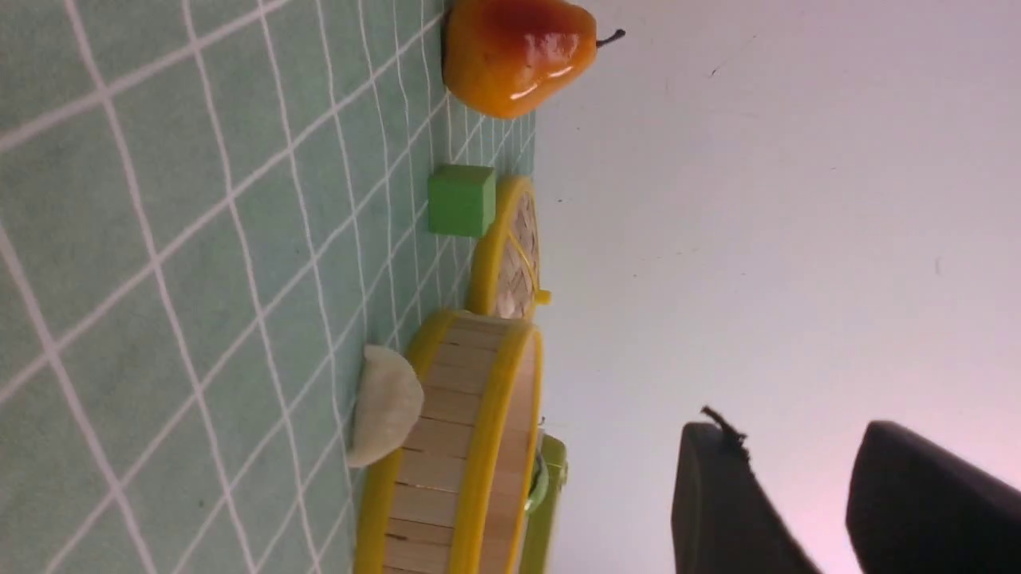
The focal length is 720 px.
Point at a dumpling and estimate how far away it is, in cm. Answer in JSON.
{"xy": [385, 405], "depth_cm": 37.5}
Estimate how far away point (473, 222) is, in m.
0.444
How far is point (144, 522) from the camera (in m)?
0.217
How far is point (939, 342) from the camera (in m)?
0.831
